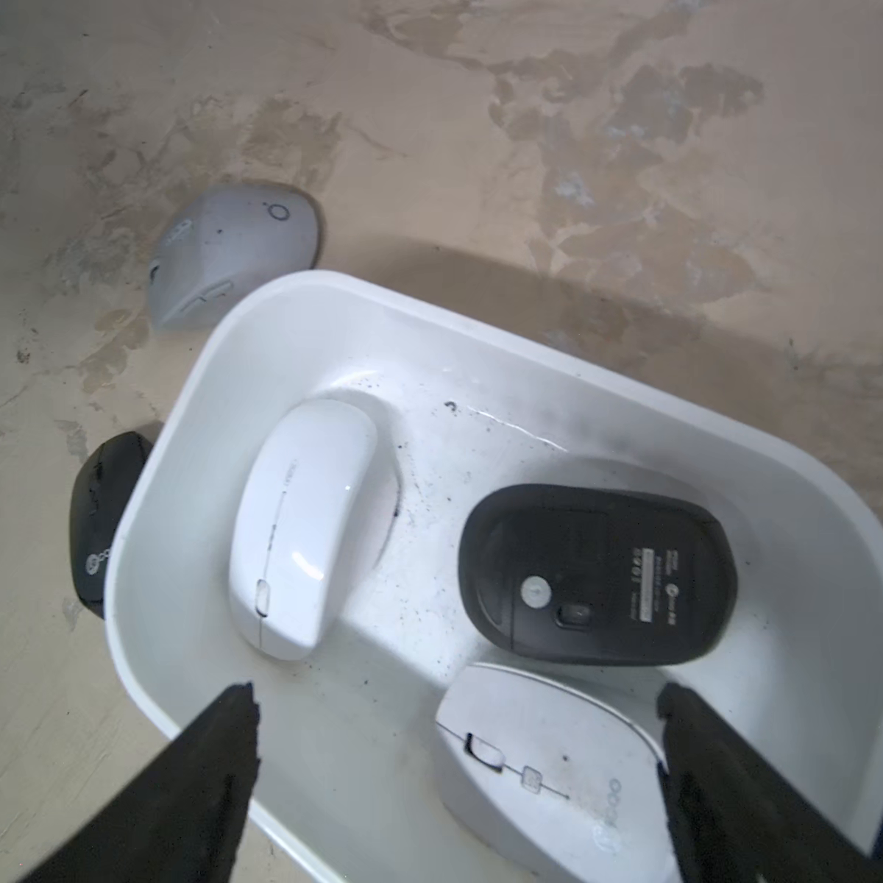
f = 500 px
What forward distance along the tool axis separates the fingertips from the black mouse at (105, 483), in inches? 6.2 inches
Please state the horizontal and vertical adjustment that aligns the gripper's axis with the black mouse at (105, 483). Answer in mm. 186 millimeters left; 48 millimeters down
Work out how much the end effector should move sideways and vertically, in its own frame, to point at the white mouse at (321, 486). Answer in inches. 2.4 inches left; 1.0 inches down
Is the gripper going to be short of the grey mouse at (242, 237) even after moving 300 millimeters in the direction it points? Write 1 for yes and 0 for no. 0
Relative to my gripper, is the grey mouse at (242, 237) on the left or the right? left
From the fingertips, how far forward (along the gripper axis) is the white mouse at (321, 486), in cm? 11.9 centimeters
